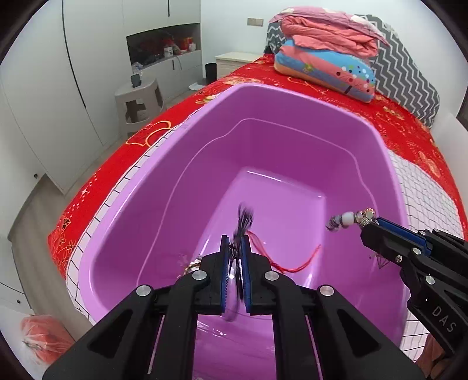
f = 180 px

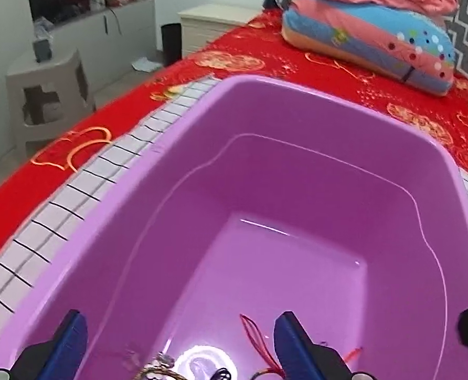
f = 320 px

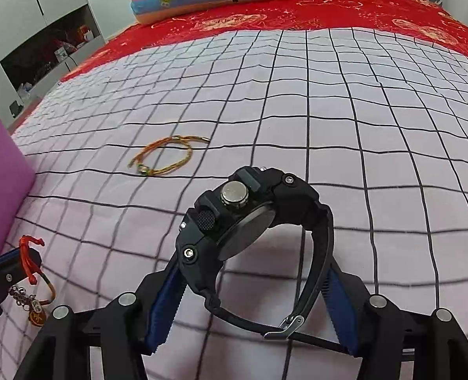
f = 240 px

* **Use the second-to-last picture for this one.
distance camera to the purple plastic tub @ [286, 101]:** 33.0 cm
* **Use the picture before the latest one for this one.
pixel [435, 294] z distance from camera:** 21.5 cm
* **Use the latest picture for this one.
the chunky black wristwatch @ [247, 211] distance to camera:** 9.0 cm
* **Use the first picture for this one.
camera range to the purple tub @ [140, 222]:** 13.7 cm
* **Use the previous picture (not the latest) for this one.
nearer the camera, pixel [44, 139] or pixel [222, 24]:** pixel [44, 139]
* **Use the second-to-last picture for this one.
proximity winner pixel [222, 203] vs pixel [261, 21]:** pixel [222, 203]
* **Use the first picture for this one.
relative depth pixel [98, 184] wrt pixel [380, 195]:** 19.3 cm
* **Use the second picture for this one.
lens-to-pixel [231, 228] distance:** 40.7 cm
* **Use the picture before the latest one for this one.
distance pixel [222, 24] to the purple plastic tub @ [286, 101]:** 146.9 cm
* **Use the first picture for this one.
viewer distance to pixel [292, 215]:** 32.5 cm
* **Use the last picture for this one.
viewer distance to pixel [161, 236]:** 16.9 cm
